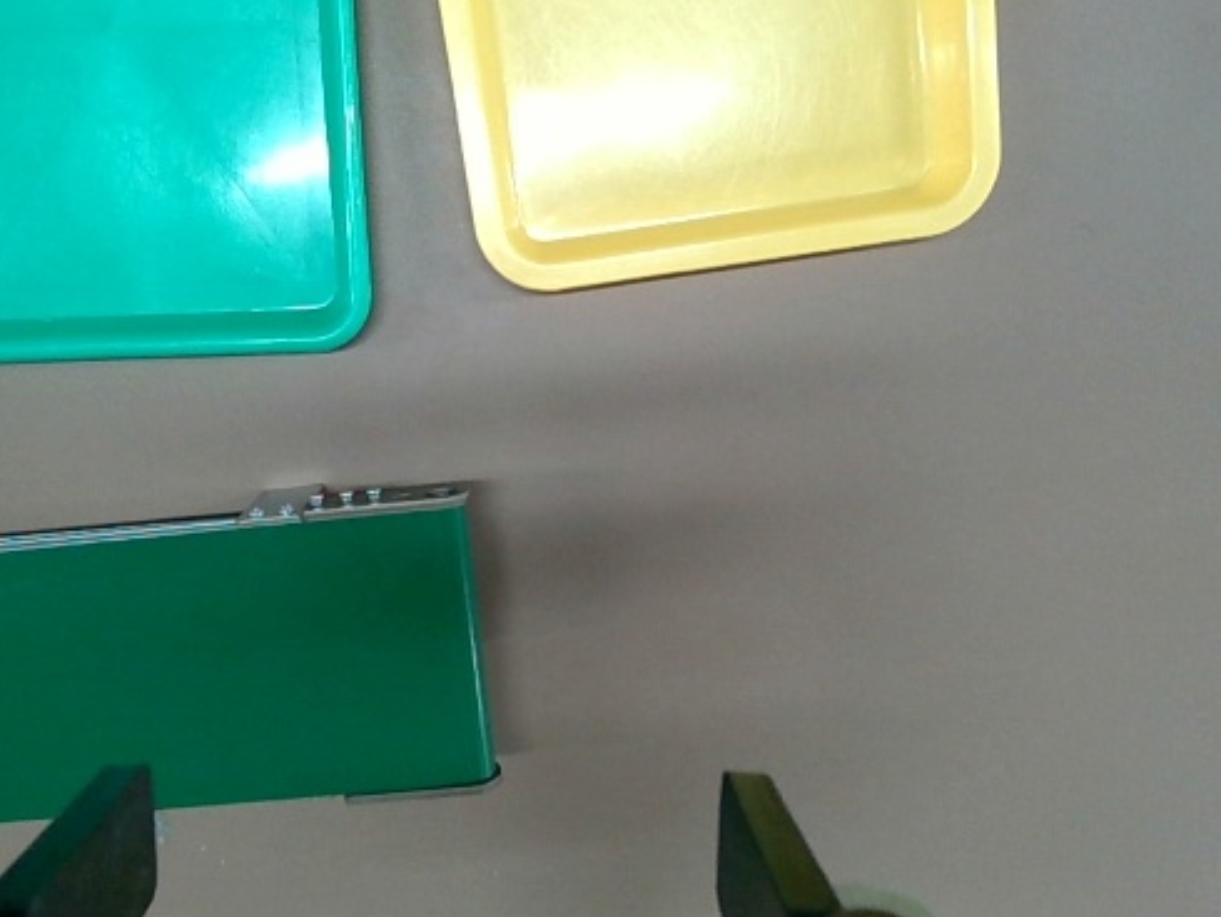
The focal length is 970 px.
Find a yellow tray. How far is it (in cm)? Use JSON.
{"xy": [728, 242], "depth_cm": 49.7}
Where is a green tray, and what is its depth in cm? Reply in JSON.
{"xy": [105, 317], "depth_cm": 52.4}
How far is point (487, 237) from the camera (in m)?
0.491
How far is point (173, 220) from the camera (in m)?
0.516
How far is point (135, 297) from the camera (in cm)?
52.4
